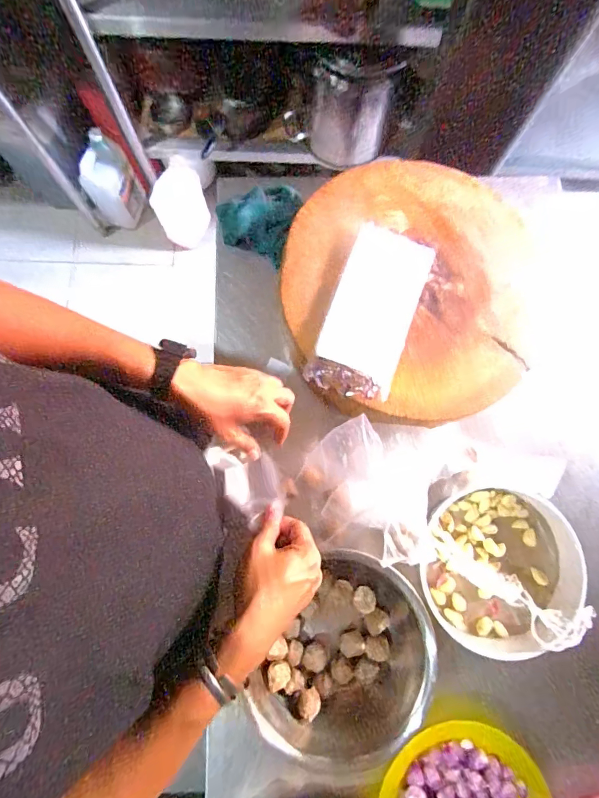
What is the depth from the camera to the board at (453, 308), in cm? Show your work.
Edges: (410, 160), (410, 423)
Real size across the view ≈ 38.4 cm
Size in the image = 423 - 160 = 263 px
Focal length ≈ 400 px
Depth = focal length · real size / size in the image = 400 · 38.4 / 263 = 58.4 cm
